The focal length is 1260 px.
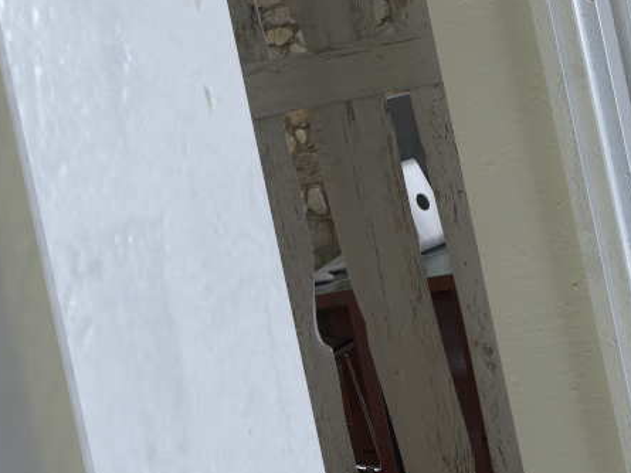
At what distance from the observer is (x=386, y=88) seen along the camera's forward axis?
2589mm

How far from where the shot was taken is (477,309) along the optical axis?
8.62 ft

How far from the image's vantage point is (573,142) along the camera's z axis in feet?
3.16

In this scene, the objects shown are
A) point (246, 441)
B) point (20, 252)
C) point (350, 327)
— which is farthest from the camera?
point (350, 327)

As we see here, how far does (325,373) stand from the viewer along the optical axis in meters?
2.77

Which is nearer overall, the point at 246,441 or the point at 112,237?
the point at 112,237

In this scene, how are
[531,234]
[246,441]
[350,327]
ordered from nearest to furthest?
[246,441], [531,234], [350,327]

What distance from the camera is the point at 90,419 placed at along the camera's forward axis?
0.70ft

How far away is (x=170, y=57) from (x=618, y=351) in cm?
78

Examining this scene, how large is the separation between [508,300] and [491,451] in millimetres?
1725

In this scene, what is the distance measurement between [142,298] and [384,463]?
3.44m

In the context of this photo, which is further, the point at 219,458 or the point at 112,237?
the point at 219,458

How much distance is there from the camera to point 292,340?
0.97 feet

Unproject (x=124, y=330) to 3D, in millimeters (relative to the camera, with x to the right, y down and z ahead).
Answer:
(-33, 16, 226)

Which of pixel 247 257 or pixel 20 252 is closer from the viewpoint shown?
pixel 20 252

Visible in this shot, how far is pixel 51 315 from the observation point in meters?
0.21

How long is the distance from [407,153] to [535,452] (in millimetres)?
2940

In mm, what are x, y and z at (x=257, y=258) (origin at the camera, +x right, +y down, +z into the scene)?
(-13, 5, 283)

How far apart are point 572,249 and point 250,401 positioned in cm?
75

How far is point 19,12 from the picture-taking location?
21 centimetres

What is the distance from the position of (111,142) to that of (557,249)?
80cm

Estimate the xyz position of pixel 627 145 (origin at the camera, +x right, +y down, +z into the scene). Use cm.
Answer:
(25, -7, 98)

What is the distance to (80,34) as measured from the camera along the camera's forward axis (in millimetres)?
224
